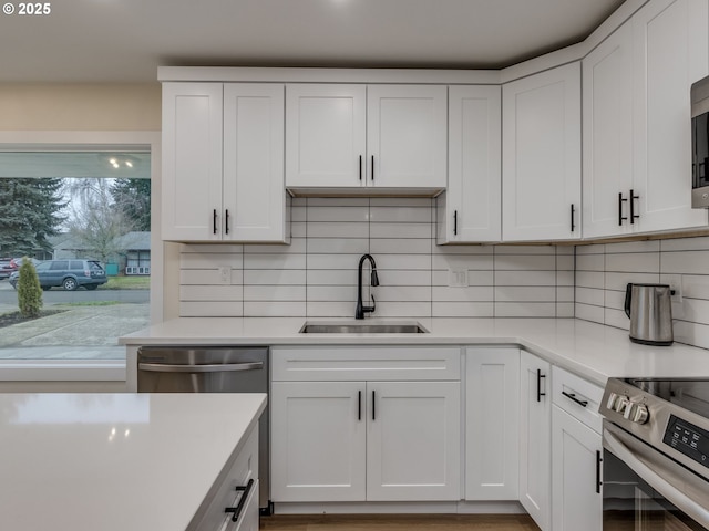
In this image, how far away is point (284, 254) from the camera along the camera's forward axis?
267cm

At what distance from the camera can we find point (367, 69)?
7.76 feet

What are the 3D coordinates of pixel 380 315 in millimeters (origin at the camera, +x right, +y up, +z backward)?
(161, -312, -2676)

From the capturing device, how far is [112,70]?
2514mm

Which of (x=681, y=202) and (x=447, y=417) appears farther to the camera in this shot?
(x=447, y=417)

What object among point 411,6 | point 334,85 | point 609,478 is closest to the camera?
point 609,478

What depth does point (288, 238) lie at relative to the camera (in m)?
2.60

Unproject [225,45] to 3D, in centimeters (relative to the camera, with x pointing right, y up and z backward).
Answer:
(-66, 113, -221)

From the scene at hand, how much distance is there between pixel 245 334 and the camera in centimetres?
206

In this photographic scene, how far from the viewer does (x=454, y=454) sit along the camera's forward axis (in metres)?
2.05

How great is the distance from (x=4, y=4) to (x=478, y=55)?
2.25 meters

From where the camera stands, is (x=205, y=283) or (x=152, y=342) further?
(x=205, y=283)

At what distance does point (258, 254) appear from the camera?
2.67 metres

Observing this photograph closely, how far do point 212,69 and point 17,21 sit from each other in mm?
868

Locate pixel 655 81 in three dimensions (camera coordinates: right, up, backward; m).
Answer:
(1.07, 0.66, -1.54)

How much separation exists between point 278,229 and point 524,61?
163 cm

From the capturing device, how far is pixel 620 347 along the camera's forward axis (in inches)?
69.4

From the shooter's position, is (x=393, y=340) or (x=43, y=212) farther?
(x=43, y=212)

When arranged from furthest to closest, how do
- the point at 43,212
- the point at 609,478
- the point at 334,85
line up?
the point at 43,212, the point at 334,85, the point at 609,478

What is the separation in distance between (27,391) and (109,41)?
83.7 inches

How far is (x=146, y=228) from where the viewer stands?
110 inches

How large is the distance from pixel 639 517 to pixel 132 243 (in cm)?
286

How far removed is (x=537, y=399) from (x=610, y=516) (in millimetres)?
646
